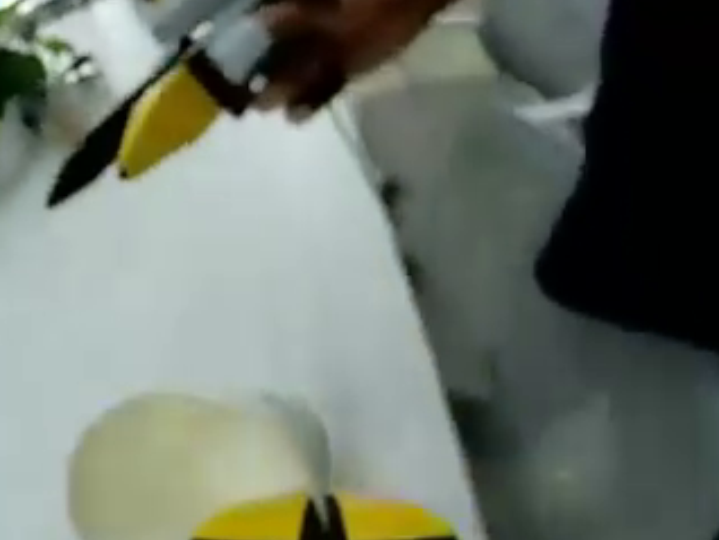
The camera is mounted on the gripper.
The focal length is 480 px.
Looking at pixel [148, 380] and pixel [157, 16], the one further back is pixel [148, 380].
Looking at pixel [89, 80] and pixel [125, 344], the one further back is pixel [89, 80].
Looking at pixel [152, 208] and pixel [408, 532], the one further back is pixel [152, 208].
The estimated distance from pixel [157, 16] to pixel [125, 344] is 29.6 centimeters.
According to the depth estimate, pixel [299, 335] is 39.1 centimeters from the camera.
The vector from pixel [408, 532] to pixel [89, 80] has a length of 82.1 centimeters.
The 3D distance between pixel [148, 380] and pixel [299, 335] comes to 13.8 centimeters.
